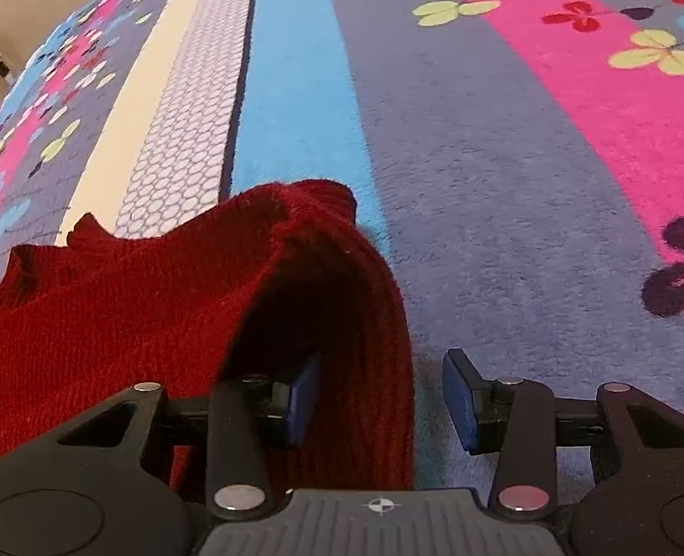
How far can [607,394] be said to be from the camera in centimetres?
8.2

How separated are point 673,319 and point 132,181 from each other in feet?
1.380

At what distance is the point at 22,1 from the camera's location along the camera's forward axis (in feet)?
4.976

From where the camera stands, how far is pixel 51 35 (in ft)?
3.829

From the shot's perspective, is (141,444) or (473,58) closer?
(141,444)

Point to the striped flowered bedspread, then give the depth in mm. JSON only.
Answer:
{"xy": [516, 147], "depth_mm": 261}

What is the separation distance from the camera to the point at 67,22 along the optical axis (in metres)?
1.194

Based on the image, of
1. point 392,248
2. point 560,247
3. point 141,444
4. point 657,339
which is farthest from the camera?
point 392,248

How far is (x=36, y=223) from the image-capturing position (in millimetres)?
450

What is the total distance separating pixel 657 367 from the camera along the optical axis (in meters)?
0.167

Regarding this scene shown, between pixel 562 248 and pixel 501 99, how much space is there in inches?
5.03

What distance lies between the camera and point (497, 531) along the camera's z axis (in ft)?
0.168

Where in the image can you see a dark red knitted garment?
[143,302]

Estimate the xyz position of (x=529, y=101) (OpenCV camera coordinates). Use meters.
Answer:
(0.120, -0.113, 0.280)

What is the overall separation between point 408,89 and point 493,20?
0.116 metres

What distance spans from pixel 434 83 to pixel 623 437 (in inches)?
12.16

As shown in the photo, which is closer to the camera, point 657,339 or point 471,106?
point 657,339

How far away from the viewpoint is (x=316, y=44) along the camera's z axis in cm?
42.4

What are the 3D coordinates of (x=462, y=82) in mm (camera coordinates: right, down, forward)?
(84, -138, 314)
